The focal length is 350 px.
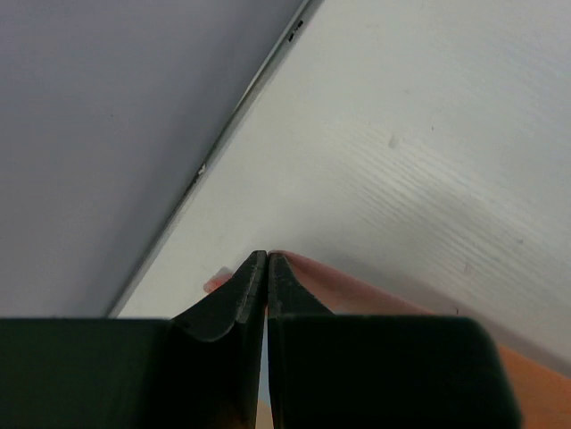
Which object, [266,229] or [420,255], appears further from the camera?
[266,229]

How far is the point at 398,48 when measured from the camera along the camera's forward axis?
22.3 centimetres

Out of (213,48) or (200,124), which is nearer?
(213,48)

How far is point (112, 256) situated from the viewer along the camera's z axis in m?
0.323

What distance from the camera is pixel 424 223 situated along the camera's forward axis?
21.3 cm

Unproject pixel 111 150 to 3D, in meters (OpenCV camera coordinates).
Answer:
(-0.119, -0.048, 0.241)

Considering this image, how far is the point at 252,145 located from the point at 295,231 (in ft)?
0.243

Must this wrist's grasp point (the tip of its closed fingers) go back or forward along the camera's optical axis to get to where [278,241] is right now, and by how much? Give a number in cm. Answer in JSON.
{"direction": "forward", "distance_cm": 9.6}

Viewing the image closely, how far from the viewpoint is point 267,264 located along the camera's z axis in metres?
0.126

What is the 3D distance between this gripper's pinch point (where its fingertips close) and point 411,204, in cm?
11.2

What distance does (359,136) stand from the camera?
0.230 metres

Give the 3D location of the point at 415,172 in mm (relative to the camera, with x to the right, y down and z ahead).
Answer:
(83, -30, 217)

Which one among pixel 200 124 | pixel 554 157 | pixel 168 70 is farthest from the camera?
pixel 200 124

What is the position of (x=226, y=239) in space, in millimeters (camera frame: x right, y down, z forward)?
(-42, 15, 265)

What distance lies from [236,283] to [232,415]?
0.042 meters

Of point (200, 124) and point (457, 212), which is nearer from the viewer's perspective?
point (457, 212)

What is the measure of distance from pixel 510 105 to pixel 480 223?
70mm

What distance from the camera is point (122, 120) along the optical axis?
0.232 meters

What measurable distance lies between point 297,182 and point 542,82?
154 millimetres

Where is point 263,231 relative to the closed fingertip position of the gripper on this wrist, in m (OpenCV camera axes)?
(-0.007, -0.009, 0.102)

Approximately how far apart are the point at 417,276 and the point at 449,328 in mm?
193

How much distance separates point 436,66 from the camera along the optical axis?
215 mm

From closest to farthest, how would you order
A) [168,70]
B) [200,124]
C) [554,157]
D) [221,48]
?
[554,157] < [168,70] < [221,48] < [200,124]

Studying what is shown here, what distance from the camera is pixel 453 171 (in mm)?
210

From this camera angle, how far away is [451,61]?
212 millimetres

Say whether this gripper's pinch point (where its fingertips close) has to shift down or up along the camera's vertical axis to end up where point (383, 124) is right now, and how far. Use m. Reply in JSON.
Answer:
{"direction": "up", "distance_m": 0.079}

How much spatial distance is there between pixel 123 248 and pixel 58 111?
0.161m
